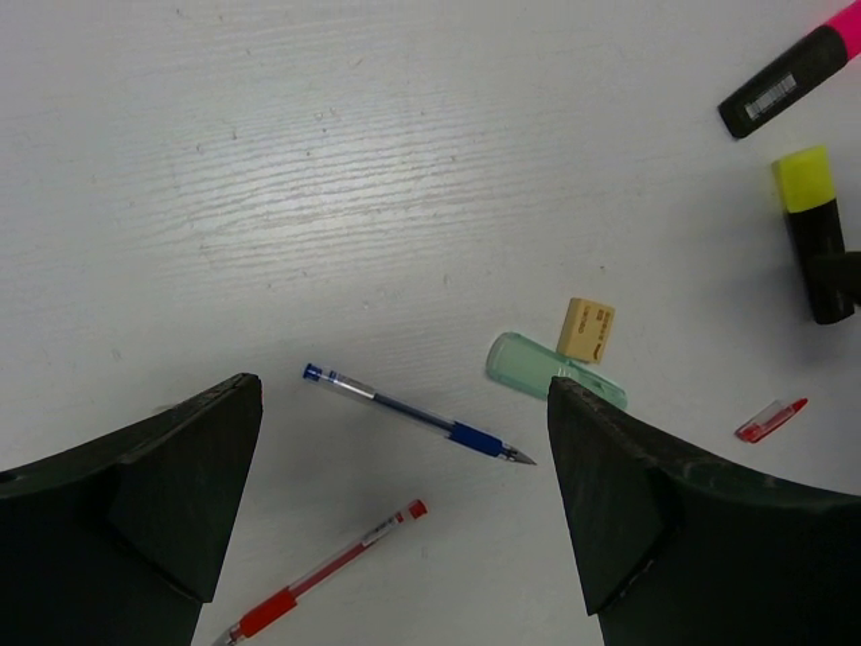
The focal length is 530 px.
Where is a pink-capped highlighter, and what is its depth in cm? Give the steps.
Position in the image: (824, 53)
Edges: (785, 53), (812, 89)
Size in pixels = √((812 - 785)² + (89 - 53)²) = 45 px
Physical size ≈ 2.5 cm
Distance from the camera = focal length · physical size / size in pixels = 530 · 2.5 / 45 = 29.4 cm
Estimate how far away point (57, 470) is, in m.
0.080
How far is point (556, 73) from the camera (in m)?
0.280
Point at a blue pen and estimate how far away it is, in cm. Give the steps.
Position in the image: (455, 431)
Edges: (305, 368), (534, 464)
Size in pixels = √((534 - 305)² + (464 - 368)²) = 248 px
Physical size ≈ 13.7 cm
Distance from the camera = focal length · physical size / size in pixels = 530 · 13.7 / 248 = 29.3 cm
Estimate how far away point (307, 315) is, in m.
0.269
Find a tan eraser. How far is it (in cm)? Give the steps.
Position in the image: (584, 337)
Edges: (578, 358), (595, 301)
Size in pixels = √((595 - 578)² + (358 - 301)²) = 59 px
Physical size ≈ 3.2 cm
Distance from the camera = focal length · physical size / size in pixels = 530 · 3.2 / 59 = 28.7 cm
